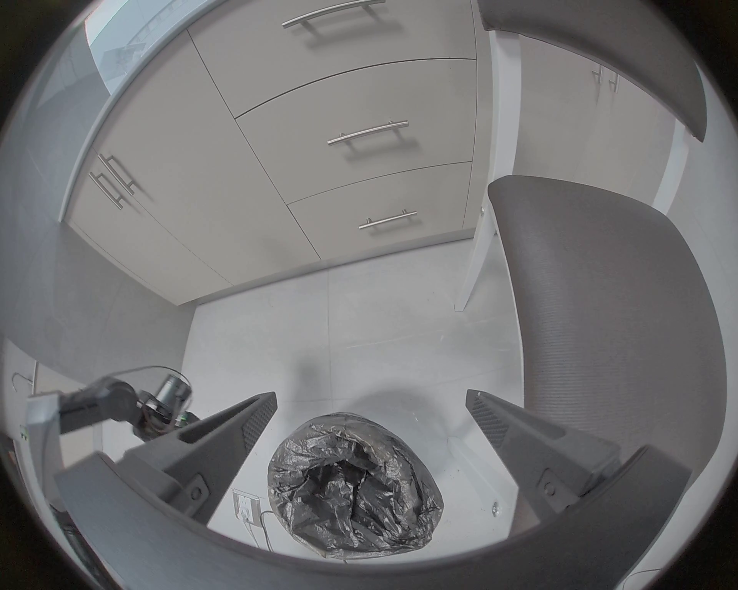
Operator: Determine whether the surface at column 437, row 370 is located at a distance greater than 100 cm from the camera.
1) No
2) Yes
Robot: 1
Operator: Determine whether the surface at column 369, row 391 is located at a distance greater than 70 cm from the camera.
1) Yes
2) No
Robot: 2
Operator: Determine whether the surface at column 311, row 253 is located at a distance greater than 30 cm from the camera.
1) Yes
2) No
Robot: 1
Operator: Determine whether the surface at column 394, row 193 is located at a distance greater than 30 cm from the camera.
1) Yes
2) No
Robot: 1
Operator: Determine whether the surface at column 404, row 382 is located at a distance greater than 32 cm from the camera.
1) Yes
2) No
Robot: 1
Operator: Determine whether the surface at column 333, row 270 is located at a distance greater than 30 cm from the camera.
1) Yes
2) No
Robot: 1
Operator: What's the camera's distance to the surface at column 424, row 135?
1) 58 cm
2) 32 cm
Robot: 2
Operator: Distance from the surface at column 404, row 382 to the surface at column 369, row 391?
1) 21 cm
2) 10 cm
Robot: 2
